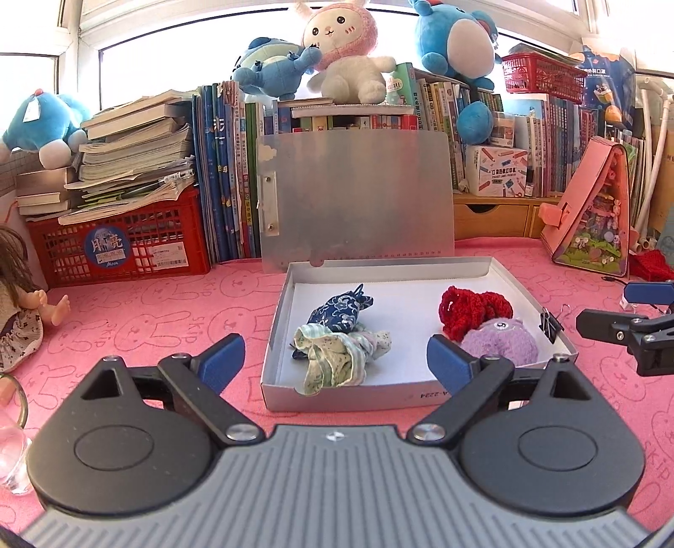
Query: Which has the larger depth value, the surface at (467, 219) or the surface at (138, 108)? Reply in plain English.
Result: The surface at (467, 219) is more distant.
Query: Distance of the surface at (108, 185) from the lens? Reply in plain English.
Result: Roughly 14.9in.
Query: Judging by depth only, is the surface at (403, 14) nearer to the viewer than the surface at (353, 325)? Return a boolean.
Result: False
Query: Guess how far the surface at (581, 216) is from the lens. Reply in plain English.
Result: Looks like 16.7in.
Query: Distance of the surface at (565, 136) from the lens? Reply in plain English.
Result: The depth is 21.2in.
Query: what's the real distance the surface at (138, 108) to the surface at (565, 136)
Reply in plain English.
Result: It comes to 33.1in.
